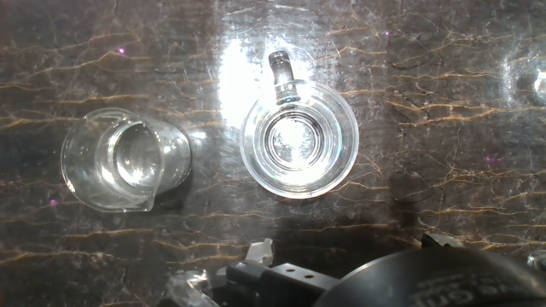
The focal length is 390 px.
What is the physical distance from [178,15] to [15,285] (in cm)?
34.9

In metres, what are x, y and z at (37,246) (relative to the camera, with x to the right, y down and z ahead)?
(-0.267, 0.099, 0.428)

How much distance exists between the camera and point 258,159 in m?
0.314

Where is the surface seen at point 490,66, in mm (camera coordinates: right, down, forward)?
(230, -98, 421)

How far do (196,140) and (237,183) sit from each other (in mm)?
66

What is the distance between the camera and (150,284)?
429mm

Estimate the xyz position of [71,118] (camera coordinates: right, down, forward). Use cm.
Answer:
(-22.7, -4.2, 42.4)

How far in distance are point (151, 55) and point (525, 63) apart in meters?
0.407

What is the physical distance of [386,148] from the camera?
424mm

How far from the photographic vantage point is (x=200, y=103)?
1.390ft

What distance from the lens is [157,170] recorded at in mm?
421

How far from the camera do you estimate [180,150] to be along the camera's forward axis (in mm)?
386

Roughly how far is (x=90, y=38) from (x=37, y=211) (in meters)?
0.198

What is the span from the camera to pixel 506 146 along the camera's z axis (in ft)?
1.386

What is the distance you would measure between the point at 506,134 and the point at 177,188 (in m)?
0.365

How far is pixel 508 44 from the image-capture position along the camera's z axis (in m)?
0.420

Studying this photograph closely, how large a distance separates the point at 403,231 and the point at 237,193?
0.188m

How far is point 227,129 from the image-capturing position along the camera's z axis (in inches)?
16.71
